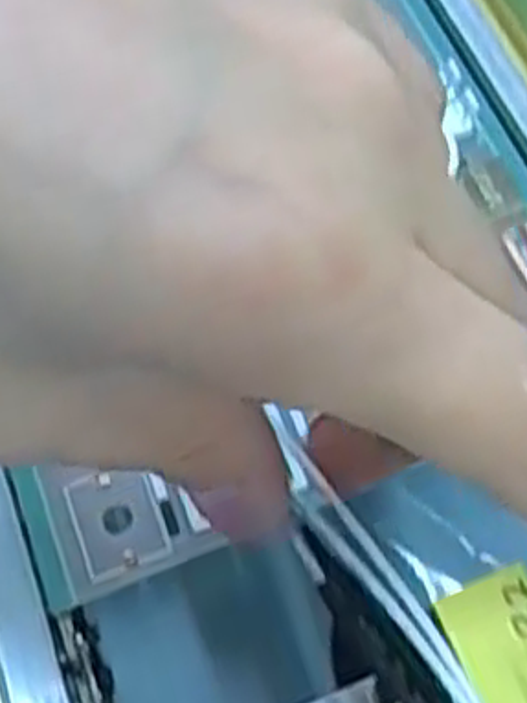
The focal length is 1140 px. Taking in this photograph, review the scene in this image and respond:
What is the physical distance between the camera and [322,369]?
11.9cm

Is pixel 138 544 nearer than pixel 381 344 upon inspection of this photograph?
No

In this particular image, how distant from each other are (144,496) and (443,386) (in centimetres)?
12.3

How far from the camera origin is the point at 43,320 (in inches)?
4.63

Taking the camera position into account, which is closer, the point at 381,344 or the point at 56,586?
the point at 381,344

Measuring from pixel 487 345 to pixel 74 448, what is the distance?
0.054 metres

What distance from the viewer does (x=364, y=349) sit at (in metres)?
0.118

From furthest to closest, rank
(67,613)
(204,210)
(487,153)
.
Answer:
(487,153) → (67,613) → (204,210)

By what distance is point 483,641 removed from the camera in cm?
17.8

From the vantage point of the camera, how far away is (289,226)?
0.112 metres

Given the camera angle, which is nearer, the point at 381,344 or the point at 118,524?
the point at 381,344

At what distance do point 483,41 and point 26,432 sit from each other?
0.596 ft

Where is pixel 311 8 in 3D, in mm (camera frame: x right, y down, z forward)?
(5, -39, 125)

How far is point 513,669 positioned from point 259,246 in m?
0.093

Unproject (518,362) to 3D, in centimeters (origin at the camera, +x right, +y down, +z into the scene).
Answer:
(2.9, 0.1, 13.1)

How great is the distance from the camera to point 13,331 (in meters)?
0.120

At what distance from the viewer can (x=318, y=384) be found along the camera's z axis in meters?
0.120

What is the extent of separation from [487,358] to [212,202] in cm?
3.7

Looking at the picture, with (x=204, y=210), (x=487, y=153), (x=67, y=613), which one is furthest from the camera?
(x=487, y=153)

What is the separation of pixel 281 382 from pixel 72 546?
12.8 cm

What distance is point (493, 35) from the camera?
0.899 feet

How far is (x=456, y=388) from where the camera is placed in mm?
126

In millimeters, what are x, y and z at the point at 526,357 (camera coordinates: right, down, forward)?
(30, 1, 132)
